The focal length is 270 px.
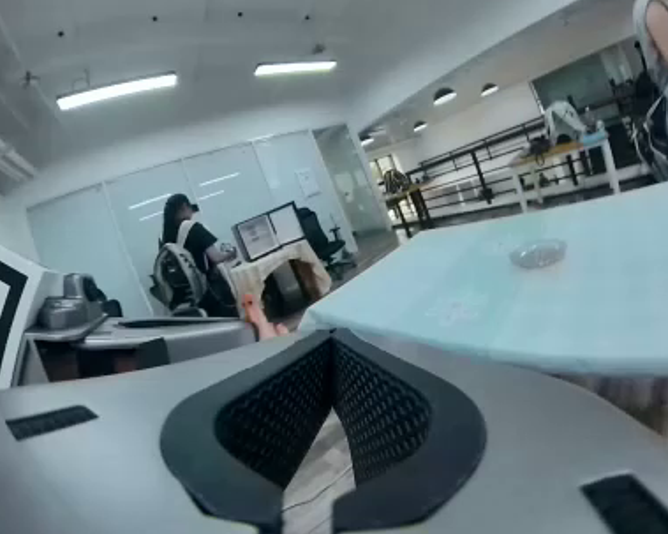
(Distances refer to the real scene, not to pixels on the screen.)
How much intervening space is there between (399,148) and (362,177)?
1261mm

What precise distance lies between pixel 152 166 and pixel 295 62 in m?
2.496

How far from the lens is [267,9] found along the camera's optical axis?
2.096 meters

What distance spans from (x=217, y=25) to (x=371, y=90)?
2.734 meters

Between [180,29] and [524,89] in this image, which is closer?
[180,29]

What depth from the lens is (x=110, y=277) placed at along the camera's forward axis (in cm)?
279.3

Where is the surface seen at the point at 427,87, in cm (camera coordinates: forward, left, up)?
(316.4, -139.5, 257.2)

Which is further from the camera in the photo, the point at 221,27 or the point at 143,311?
the point at 143,311

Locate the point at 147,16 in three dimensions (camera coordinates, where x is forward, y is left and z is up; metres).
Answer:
(1.622, 2.011, 2.401)

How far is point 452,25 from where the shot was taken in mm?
2409

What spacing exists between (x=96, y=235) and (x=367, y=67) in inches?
188.76

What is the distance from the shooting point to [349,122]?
4.350 m

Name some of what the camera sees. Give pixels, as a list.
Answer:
- plate [540, 256]

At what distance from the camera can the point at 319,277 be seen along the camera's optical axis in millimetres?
3122

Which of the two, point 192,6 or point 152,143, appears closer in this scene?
point 192,6

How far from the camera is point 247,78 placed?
3.308 metres

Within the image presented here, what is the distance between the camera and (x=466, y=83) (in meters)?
3.060

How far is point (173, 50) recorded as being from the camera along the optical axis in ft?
7.289
